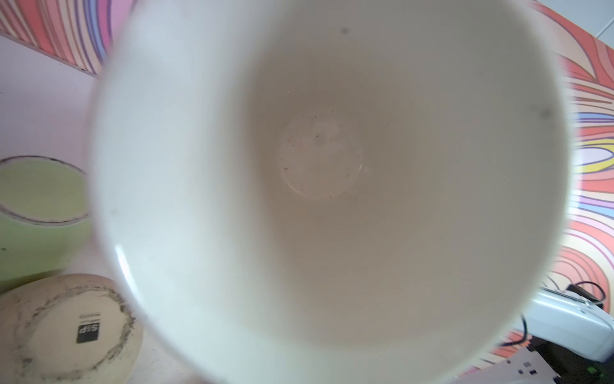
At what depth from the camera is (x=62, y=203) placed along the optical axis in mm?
157

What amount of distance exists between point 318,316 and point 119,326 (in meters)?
0.169

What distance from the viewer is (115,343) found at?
149 mm

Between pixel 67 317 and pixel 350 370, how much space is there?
0.187 metres

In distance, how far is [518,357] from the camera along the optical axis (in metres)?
0.330

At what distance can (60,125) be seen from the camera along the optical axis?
291 millimetres

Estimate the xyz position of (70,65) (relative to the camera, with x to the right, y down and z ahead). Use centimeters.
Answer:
(-41.4, -19.8, 37.1)

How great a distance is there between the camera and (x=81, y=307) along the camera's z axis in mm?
145

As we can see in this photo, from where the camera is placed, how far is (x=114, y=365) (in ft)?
0.477

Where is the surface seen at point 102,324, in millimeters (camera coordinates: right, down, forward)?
(-144, 89, 149)

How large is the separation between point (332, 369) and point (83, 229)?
0.692 ft

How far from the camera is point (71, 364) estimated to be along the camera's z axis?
0.129 metres

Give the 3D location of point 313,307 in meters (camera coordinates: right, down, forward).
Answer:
(0.002, 0.043, 0.083)

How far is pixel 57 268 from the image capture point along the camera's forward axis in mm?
172

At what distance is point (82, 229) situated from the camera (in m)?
0.163

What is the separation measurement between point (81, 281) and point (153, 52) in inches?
7.68

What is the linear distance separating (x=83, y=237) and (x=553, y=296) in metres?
0.537
